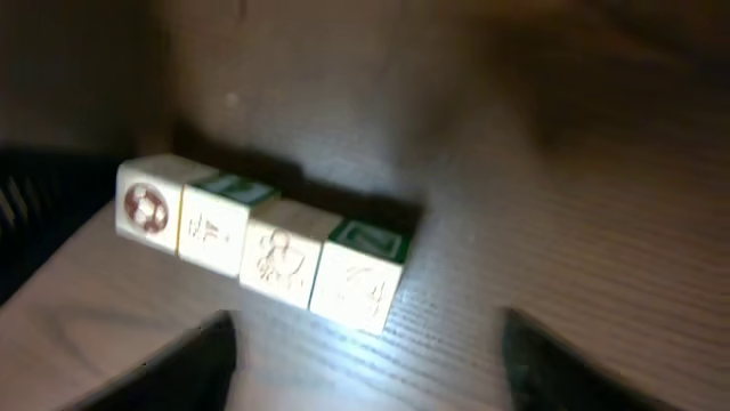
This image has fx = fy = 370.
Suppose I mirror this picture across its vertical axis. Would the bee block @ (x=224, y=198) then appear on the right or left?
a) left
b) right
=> b)
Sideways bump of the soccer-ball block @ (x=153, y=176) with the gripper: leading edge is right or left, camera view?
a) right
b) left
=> b)
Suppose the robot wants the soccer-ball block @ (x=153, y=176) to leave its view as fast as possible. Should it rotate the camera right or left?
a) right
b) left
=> a)
